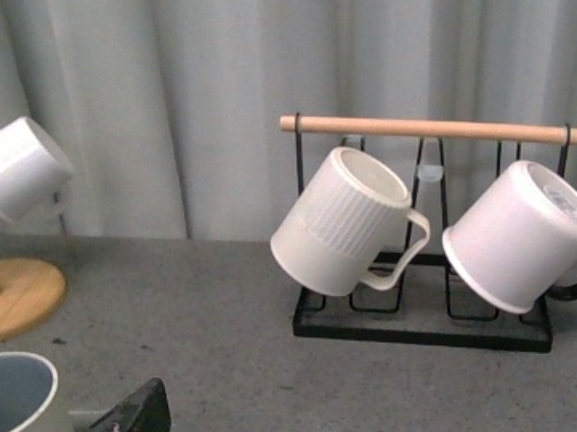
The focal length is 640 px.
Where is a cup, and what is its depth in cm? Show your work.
Pixel: (353, 208)
Endpoints: (313, 290), (395, 173)
Apparent span = √((395 - 313)² + (290 - 173)²) = 143 px
Actual span ≈ 11.4 cm
Depth = focal length · actual span / apparent span = 640 · 11.4 / 143 = 51.0 cm
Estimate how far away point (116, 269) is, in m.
0.655
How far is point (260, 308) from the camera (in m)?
0.596
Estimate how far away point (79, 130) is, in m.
0.636
